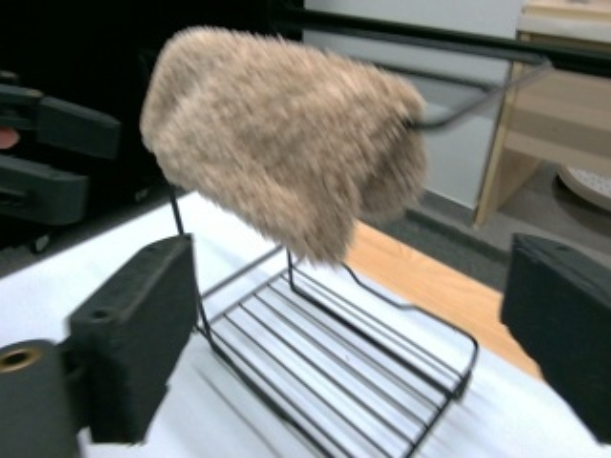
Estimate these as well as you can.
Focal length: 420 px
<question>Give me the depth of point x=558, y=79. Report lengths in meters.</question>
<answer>1.157 m</answer>
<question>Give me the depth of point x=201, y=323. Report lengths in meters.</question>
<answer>0.411 m</answer>
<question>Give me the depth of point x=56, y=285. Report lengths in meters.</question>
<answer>0.465 m</answer>
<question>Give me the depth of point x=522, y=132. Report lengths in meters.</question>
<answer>1.292 m</answer>
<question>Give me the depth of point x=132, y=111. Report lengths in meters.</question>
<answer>1.404 m</answer>
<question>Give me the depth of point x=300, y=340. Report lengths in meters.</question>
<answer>0.393 m</answer>
